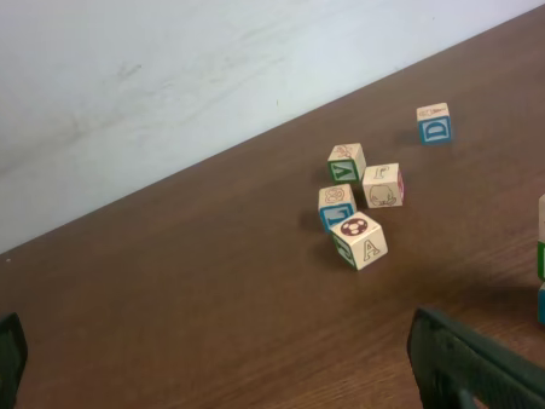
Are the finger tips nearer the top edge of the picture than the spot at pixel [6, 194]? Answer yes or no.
No.
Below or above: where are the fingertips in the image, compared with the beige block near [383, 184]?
Below.
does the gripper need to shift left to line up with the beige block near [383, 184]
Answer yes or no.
No.
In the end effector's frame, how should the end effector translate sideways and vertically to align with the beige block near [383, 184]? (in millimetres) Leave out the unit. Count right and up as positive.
148, -76
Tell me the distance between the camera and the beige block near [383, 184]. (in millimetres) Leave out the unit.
352
